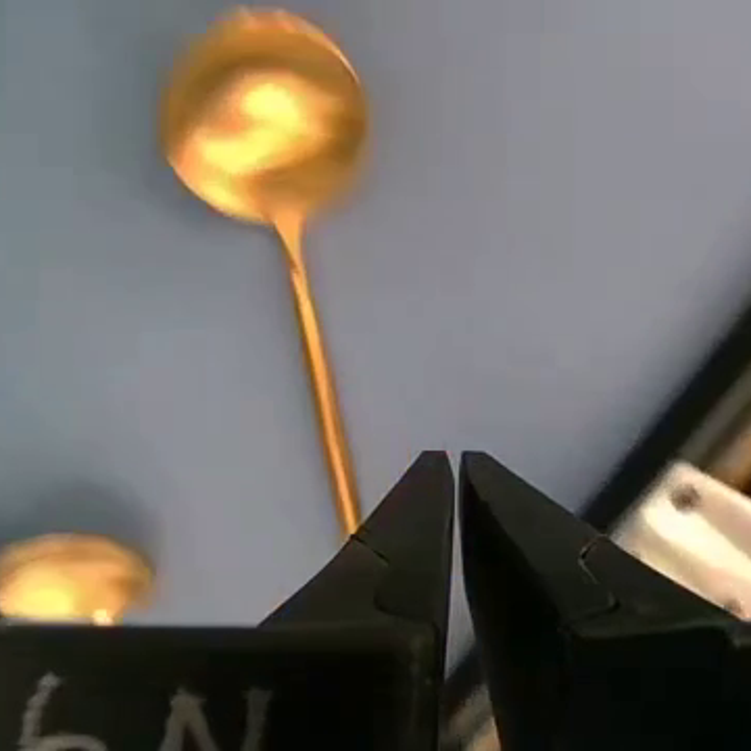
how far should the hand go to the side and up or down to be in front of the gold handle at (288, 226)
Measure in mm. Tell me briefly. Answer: Translate 41 mm left and 28 mm up.
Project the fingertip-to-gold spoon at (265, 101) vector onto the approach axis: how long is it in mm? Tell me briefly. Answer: The gold spoon at (265, 101): 76 mm.
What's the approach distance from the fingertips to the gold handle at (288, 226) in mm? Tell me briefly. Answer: The gold handle at (288, 226) is 89 mm ahead.
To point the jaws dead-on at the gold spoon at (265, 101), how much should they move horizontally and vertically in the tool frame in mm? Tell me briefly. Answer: About 43 mm left and 59 mm up.
